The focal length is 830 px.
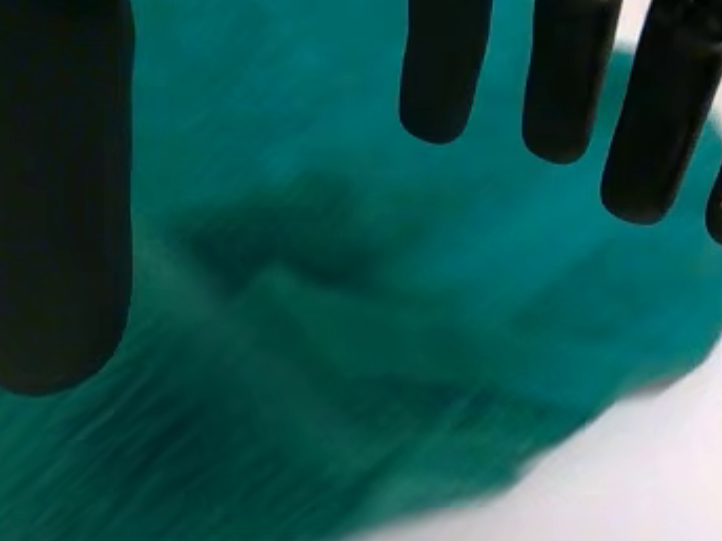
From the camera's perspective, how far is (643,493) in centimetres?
25.7

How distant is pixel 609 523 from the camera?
241 mm

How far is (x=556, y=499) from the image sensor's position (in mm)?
235

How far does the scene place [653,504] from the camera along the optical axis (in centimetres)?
25.6

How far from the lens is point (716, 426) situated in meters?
0.297

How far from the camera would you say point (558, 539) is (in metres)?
0.228

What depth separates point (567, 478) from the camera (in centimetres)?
24.2

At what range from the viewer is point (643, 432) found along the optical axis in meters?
0.273
